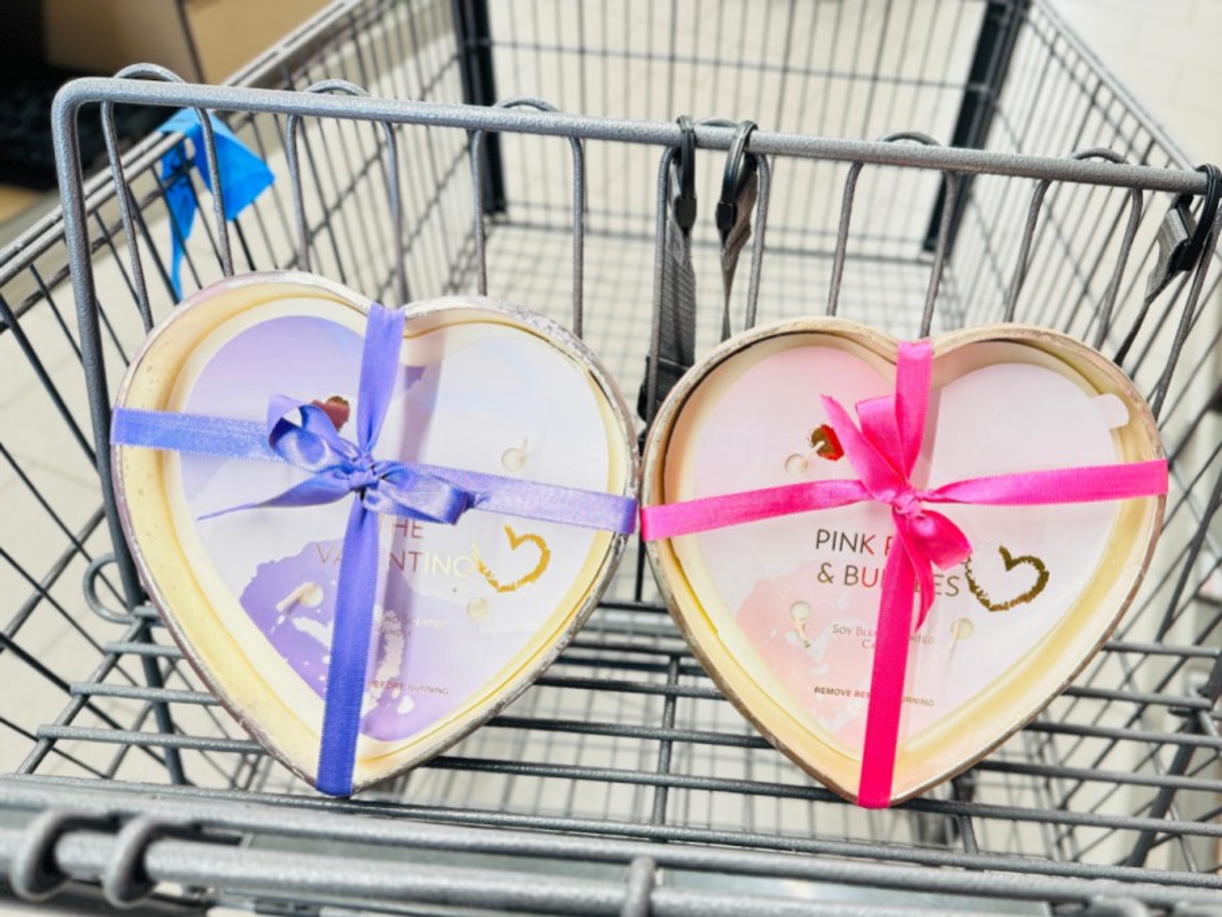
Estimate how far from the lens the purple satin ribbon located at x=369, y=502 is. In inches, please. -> 17.4 in
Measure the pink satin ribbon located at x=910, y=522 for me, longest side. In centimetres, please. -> 19.4 cm
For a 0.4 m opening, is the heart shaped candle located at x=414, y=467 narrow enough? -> Yes
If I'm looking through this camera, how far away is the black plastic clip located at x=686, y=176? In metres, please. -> 0.433 m
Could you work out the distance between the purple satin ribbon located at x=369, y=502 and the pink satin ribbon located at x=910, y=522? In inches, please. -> 7.9 in
